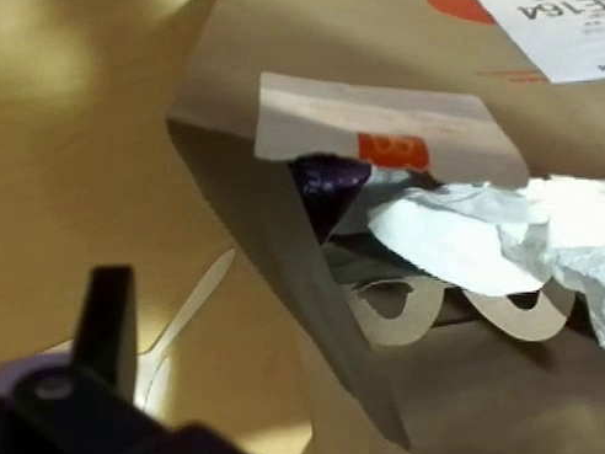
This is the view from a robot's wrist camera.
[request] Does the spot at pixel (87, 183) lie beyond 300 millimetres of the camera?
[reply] yes
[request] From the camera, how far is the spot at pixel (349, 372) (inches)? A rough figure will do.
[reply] 9 inches
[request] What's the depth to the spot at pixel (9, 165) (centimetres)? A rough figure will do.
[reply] 57 centimetres
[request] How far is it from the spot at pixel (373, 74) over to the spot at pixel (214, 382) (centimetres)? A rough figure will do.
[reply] 42 centimetres
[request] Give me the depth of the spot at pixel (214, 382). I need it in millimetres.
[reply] 636 millimetres
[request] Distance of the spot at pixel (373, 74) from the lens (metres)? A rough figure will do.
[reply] 0.26 metres
